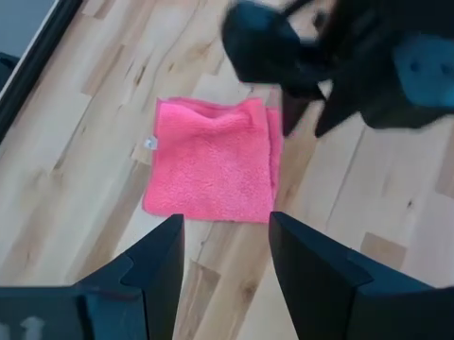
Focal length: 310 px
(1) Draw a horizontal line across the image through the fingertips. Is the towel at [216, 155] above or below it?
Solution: In the image, the towel at [216, 155] is above the fingertips.
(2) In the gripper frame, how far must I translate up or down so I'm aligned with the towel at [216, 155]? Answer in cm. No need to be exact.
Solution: Move the gripper 5 cm down.
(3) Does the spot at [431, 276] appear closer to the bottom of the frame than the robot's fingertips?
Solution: Yep.
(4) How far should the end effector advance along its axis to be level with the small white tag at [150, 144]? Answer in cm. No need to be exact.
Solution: Approximately 30 cm.
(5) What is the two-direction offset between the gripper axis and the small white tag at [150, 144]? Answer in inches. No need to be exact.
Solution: Go 3 in left and 2 in down.
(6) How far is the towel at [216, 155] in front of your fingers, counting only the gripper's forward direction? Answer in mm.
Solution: That'd be 263 mm.
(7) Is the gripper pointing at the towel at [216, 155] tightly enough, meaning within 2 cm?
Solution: nope
